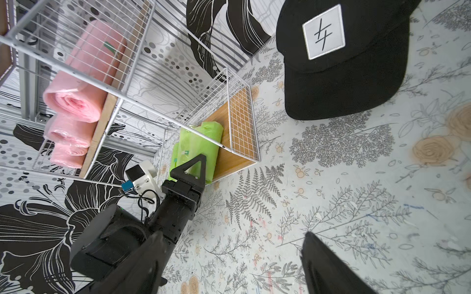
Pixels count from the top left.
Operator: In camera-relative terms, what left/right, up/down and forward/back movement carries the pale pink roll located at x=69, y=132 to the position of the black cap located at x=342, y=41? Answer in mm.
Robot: 370 to the right, then 118 up, then 8 forward
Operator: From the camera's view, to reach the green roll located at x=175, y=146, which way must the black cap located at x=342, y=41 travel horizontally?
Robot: left
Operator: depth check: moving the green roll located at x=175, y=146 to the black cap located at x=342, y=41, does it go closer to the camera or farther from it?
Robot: closer
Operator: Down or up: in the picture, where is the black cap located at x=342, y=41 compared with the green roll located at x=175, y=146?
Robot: up
